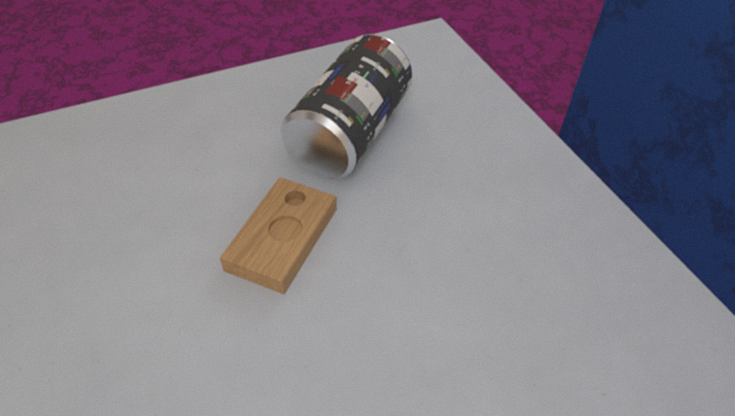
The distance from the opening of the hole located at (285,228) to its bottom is 0.4 cm.
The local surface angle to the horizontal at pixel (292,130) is 90 degrees.
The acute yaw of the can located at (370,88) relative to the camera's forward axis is 24 degrees.
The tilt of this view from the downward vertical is 41 degrees.
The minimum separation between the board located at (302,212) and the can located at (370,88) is 2.2 cm.
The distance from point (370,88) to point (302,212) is 11.3 cm.
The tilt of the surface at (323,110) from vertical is 84 degrees.
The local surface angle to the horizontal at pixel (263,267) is 0 degrees.
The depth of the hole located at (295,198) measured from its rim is 0.9 cm.
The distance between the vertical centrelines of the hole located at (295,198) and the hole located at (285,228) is 3.0 cm.
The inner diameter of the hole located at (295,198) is 1.6 cm.
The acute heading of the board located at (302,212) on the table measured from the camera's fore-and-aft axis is 22 degrees.
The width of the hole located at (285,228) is 2.4 cm.
